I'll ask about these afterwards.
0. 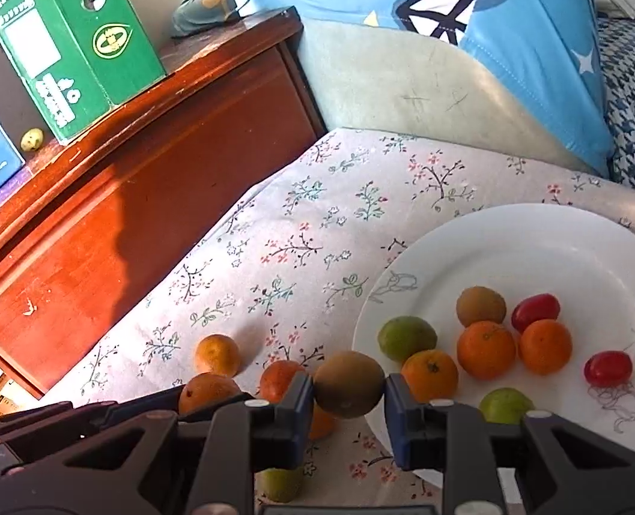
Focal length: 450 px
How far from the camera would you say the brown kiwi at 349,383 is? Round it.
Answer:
about 14 centimeters
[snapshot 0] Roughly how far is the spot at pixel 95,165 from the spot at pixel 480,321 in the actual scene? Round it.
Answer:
about 35 centimeters
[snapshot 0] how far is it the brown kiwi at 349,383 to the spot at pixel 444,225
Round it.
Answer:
about 20 centimeters
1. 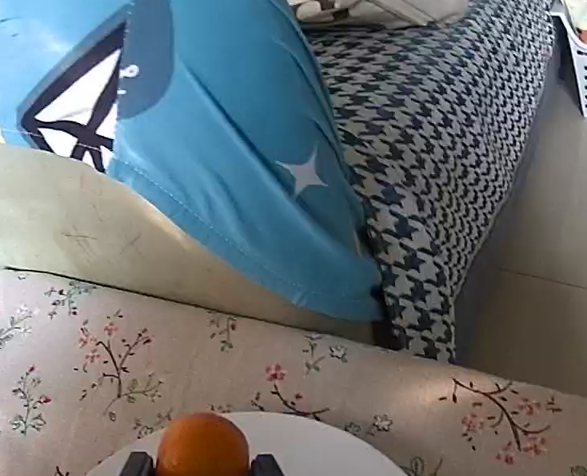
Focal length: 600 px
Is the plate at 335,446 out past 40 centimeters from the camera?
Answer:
no
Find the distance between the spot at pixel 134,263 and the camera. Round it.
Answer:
about 36 centimeters
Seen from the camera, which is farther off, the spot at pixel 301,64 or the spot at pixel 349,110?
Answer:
the spot at pixel 349,110
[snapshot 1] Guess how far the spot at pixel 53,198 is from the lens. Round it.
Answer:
about 35 centimeters
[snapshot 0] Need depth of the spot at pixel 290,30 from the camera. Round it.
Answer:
about 45 centimeters
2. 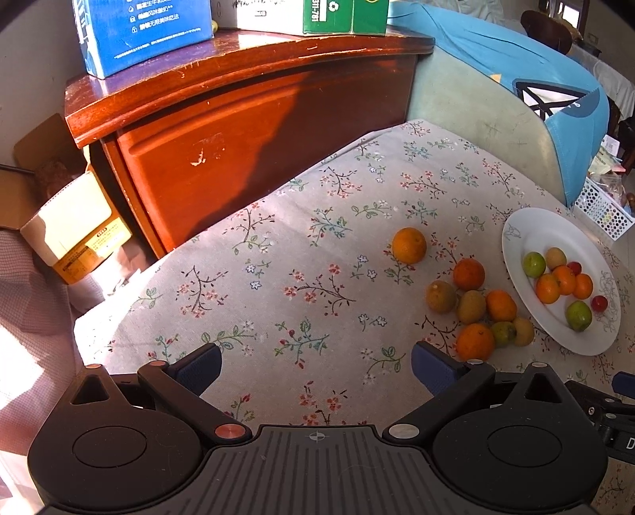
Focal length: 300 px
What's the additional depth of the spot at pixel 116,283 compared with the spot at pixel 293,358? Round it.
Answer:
about 16 centimeters
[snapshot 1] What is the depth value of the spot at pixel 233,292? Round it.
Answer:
about 33 centimeters
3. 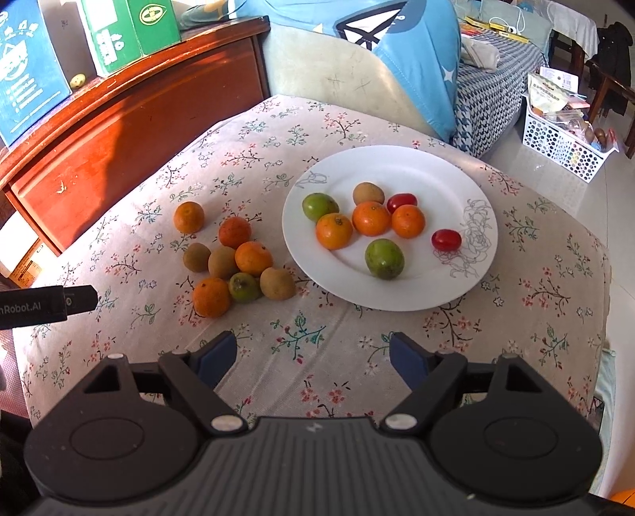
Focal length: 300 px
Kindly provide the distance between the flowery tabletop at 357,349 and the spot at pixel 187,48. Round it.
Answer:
about 43 centimeters
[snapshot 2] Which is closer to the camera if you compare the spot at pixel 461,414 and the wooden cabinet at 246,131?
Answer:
the spot at pixel 461,414
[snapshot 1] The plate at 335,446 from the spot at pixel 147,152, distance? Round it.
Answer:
about 16 centimeters
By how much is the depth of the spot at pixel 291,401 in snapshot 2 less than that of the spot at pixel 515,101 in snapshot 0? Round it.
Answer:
12 centimeters
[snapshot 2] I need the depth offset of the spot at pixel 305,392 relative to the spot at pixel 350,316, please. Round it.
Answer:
about -4 centimeters
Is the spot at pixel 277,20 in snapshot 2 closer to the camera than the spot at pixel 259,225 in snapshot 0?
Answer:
yes
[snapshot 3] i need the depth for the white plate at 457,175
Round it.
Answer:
about 28 centimeters
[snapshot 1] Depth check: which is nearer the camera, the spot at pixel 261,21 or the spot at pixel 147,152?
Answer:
the spot at pixel 261,21
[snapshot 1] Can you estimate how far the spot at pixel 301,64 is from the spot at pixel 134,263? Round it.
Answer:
about 17 centimeters
